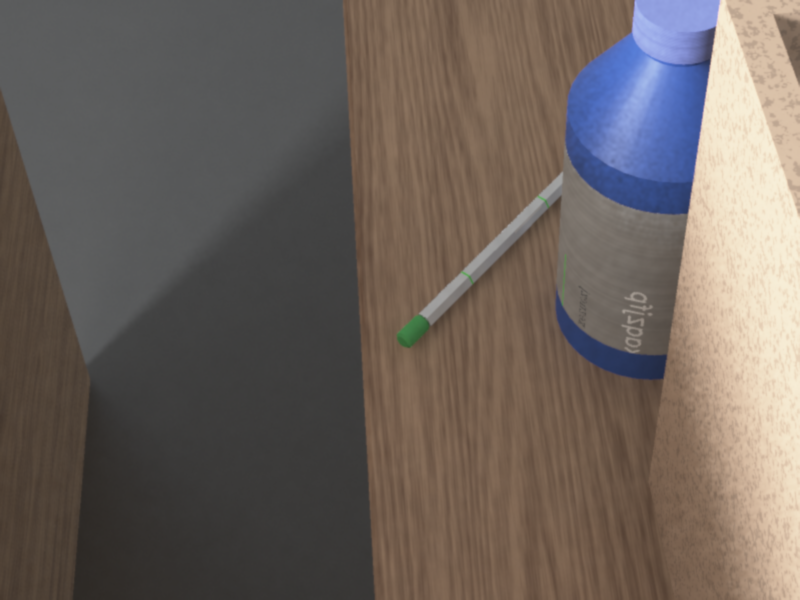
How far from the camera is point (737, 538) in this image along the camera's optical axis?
0.436 metres

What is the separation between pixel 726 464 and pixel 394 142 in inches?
10.93

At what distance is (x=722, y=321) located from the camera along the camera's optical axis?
0.430m

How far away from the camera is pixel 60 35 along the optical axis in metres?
1.951

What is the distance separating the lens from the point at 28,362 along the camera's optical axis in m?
1.345

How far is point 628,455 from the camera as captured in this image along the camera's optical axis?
574 mm

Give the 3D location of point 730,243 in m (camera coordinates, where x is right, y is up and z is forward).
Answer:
(0.085, 0.014, 0.413)

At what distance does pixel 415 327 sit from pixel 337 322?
3.436 ft

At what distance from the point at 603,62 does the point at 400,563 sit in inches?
7.15

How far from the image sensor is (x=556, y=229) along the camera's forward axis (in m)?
0.644

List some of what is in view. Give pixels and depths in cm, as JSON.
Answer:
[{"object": "bottle", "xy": [632, 186], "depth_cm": 52.1}]

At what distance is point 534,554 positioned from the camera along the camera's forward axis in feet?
1.804

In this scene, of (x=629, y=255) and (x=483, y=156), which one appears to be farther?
(x=483, y=156)

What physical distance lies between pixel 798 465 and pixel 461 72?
36.9cm

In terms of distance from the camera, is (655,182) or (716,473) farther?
(655,182)

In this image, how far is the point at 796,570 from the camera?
37.8 centimetres

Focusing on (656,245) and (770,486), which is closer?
(770,486)

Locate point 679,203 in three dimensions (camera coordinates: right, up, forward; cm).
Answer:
(9.0, 3.1, 52.2)
